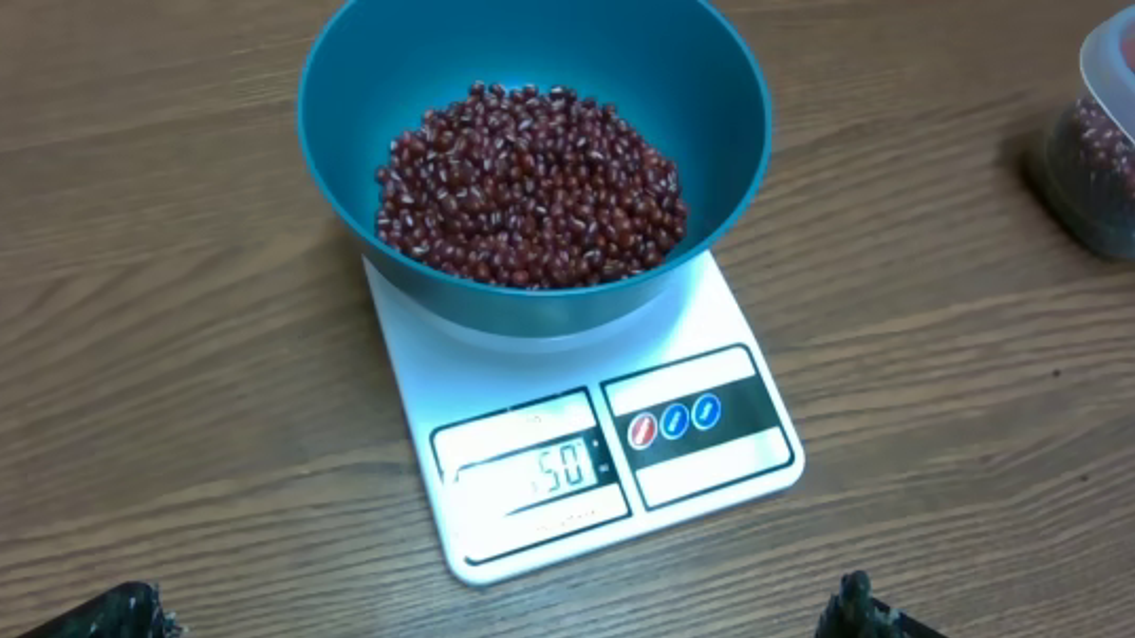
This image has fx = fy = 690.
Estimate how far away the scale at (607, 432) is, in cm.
29.5
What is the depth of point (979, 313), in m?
0.33
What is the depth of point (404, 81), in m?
0.29
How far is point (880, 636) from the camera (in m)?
0.08
